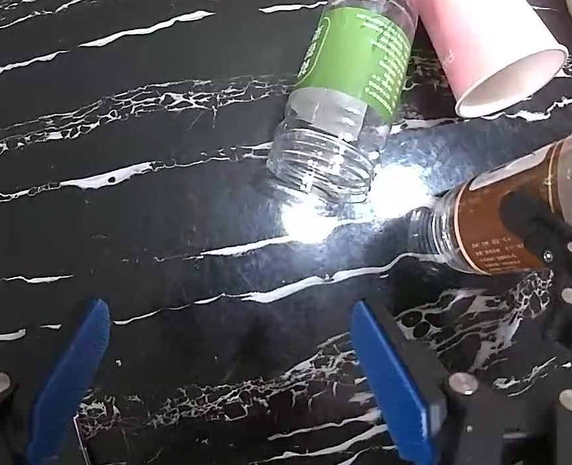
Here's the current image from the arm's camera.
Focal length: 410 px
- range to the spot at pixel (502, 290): 258 mm
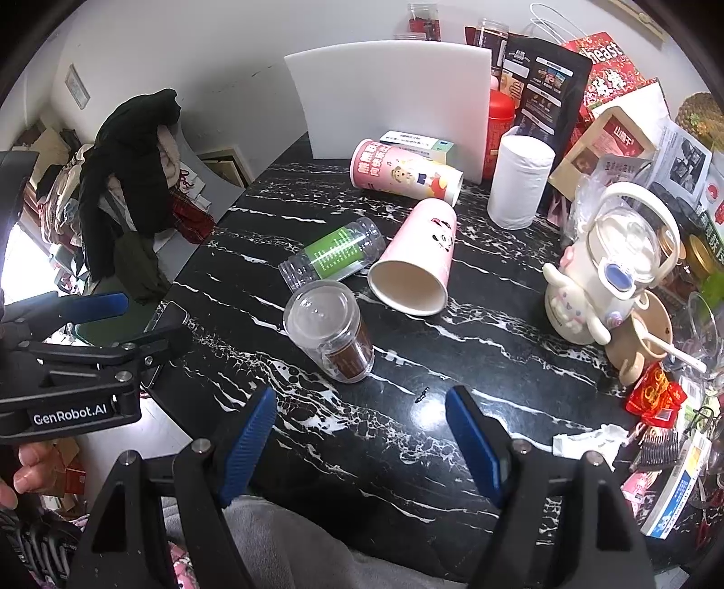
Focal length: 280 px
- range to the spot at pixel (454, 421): 107 mm
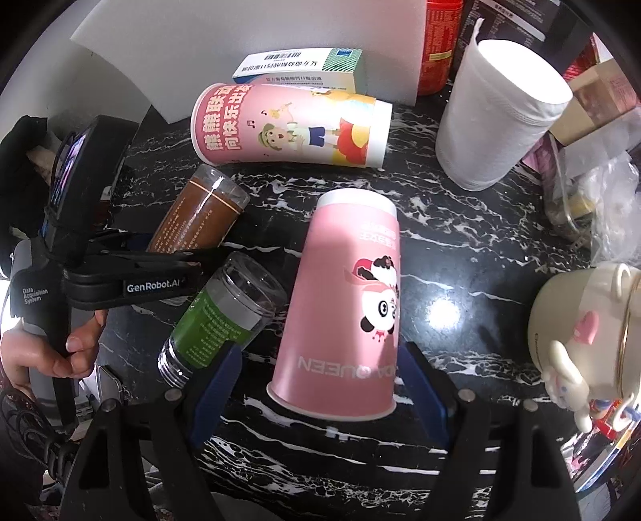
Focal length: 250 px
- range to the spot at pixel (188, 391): 75 mm
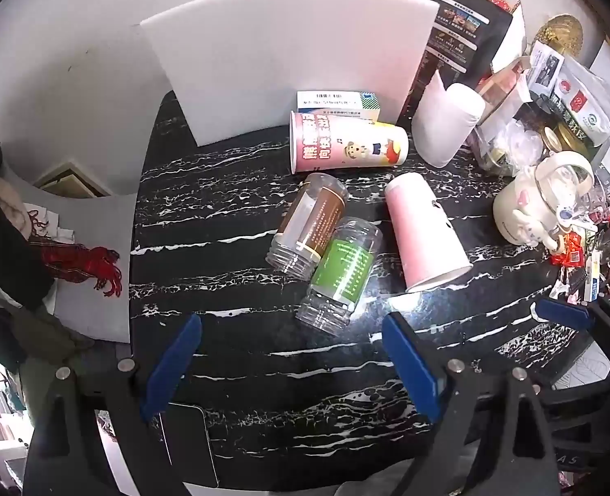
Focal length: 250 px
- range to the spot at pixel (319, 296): 260 mm
